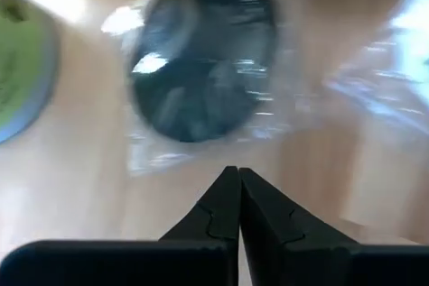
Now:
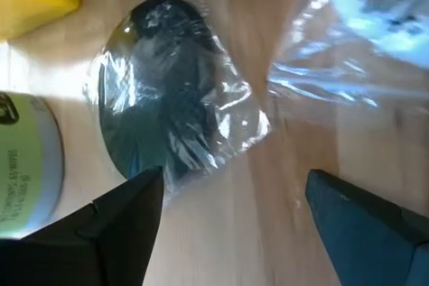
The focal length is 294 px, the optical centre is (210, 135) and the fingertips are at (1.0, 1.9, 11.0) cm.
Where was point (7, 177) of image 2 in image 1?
out of view
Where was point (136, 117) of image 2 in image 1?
[177, 69]
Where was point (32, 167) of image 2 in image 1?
[24, 78]
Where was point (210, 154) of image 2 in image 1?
[251, 125]
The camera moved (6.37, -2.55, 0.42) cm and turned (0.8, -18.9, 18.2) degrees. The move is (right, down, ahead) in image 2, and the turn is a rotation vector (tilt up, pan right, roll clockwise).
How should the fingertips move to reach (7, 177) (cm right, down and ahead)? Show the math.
In image 1: out of view, so can't triangulate
Depth by eye ≈ 17.7 cm
Right of the camera ≈ -12.4 cm
Down from the camera ≈ 2.6 cm
Offset = (right, down, depth) - fingertips = (-12.4, 2.6, 17.7) - (1.0, 1.9, 11.0) = (-13.4, 0.7, 6.7) cm
Would closing now pinch that exact spot? no
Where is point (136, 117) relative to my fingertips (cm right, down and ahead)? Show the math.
In image 1: (177, 69)
Lens distortion: small
Corrected for the turn = (177, 69) rotated by (-0.8, 18.9, -18.2) degrees = (255, 71)
Shift in x = 255 - 136 = 119 px
Pixels from centre = 255 - 210 = 45 px
Depth = (focal length · move right - pixels from centre · move ahead) / shift = (294 · 6.37 - 45 · 0.42) / 119 = (1872.78 - 18.9) / 119 = 1853.88 / 119 = 15.6 cm
Right of the camera = (x - centre x) · depth / focal length = (136 - 210) · 15.6 / 294 = -3.9 cm
Down from the camera = (y - centre y) · depth / focal length = (117 - 135) · 15.6 / 294 = -1.0 cm
Offset = (right, down, depth) - fingertips = (-3.9, -1.0, 15.6) - (1.0, 1.9, 11.0) = (-4.9, -2.9, 4.6) cm
Would closing now pinch that exact spot? no
